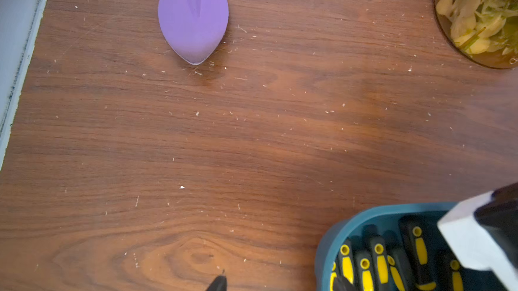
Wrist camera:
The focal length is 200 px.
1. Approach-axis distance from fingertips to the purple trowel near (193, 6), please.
204 mm
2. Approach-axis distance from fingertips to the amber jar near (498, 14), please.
182 mm
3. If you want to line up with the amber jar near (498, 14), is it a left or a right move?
Right
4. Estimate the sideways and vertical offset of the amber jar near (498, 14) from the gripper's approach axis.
222 mm to the right and 127 mm up
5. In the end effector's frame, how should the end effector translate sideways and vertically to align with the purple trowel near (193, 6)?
91 mm to the left and 136 mm up
